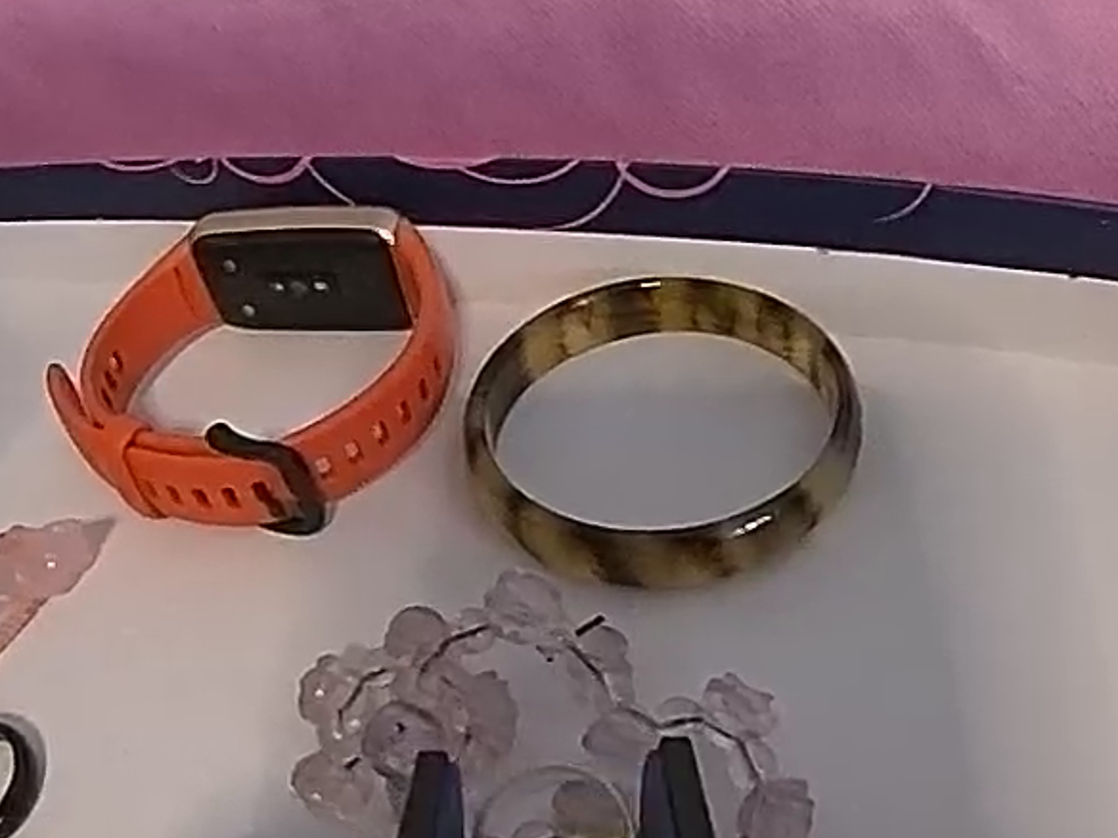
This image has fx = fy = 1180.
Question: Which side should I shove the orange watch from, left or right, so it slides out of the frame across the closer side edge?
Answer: right

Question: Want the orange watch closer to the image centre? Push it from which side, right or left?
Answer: left

